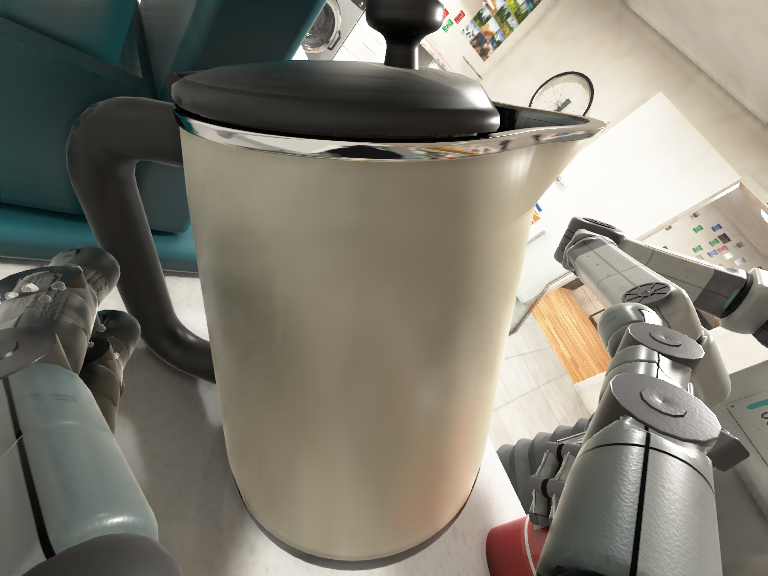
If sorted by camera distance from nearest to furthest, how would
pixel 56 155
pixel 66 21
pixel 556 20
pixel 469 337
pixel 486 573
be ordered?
1. pixel 469 337
2. pixel 66 21
3. pixel 56 155
4. pixel 486 573
5. pixel 556 20

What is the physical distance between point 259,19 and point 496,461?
0.447 meters

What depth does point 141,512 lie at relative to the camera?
4.3cm

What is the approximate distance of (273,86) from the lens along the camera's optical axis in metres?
0.080

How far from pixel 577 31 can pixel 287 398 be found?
5.080m

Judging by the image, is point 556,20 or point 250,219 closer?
point 250,219

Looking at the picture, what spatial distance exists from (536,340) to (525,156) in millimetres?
3860

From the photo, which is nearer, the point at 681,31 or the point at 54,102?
the point at 54,102

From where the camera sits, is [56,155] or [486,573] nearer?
[56,155]

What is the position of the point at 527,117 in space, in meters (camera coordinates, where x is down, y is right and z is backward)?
(-0.065, 0.055, -0.133)

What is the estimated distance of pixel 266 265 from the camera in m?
0.093

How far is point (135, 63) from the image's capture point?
0.178 meters

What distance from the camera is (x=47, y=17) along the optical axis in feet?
0.462

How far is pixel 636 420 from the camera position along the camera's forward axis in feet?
0.232

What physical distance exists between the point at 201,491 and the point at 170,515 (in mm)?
17

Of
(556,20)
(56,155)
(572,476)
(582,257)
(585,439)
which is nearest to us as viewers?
(572,476)

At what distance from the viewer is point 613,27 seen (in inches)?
139.86

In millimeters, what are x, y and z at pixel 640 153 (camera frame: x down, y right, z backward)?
(-1227, 2340, -3178)

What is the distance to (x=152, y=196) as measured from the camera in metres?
0.208

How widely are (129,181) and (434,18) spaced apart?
0.481ft

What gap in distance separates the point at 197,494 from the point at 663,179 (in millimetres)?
4044

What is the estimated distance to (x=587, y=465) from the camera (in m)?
0.064

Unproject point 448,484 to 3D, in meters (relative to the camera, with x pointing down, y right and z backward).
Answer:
(0.087, 0.029, -0.154)
